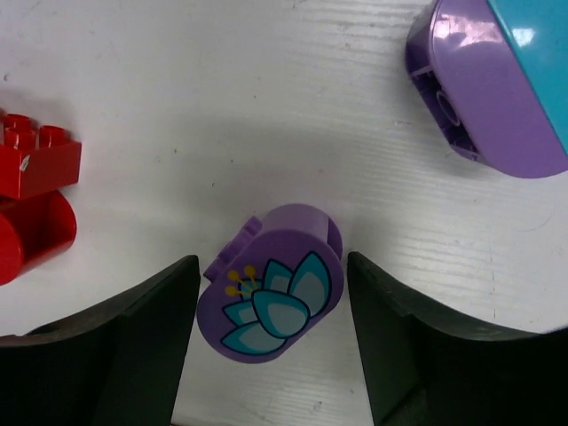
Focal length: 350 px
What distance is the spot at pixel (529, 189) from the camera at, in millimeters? Approximately 133 mm.
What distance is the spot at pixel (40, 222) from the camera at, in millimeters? Approximately 151 mm.
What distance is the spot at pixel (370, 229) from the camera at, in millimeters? Approximately 146 mm.
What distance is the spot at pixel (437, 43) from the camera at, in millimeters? Approximately 95 mm.
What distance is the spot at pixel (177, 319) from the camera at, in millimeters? Approximately 118 mm.
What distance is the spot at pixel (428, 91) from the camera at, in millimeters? Approximately 123 mm.
